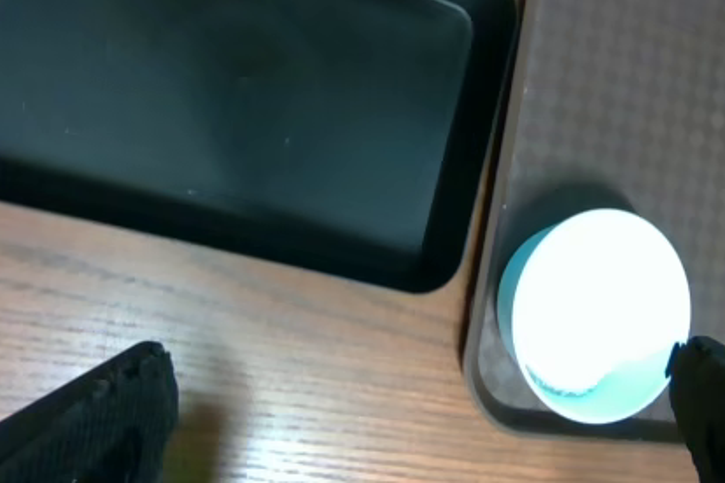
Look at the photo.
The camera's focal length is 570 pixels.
Between saying the black tray near (x=195, y=63) is on the photo's right and saying it is on the photo's left, which is accurate, the first or the second?
the second
Starting at the middle of the photo, does the path to the brown serving tray near (x=647, y=105) head away from or towards the right border?
towards
Of the two upright gridlines in a rule-of-thirds overlay, which one, right or left, is closer to the black tray near (x=195, y=63)?
left
